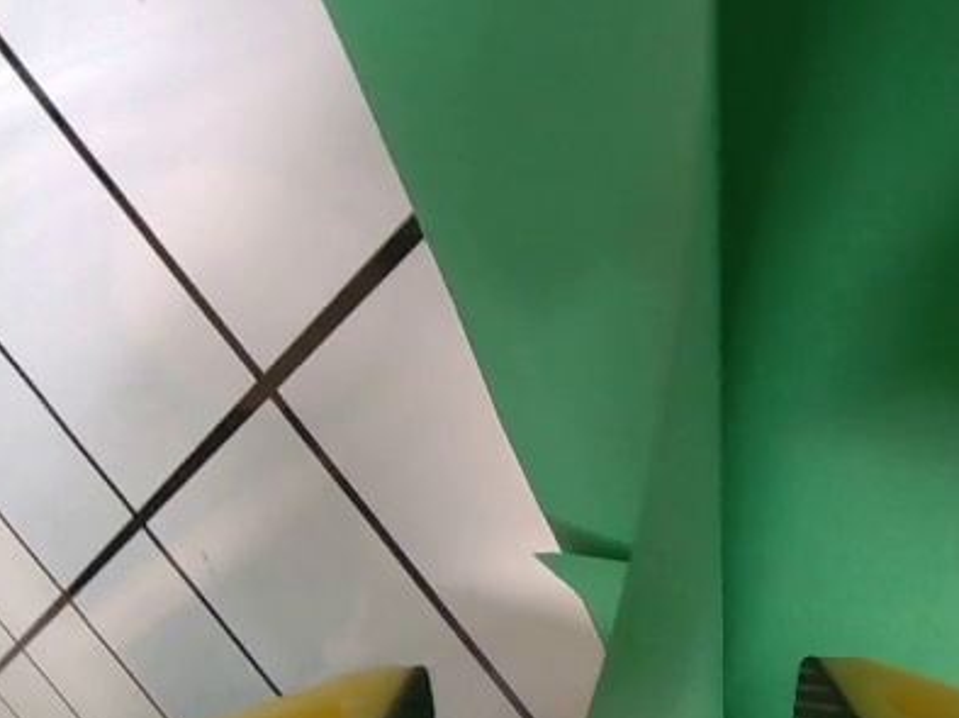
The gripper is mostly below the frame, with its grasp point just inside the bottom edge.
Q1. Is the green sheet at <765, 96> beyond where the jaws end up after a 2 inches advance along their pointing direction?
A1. no

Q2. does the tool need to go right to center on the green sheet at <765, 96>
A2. yes

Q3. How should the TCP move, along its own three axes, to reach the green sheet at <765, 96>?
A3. 0.6 inches to the right, 2.0 inches up and 1.4 inches forward

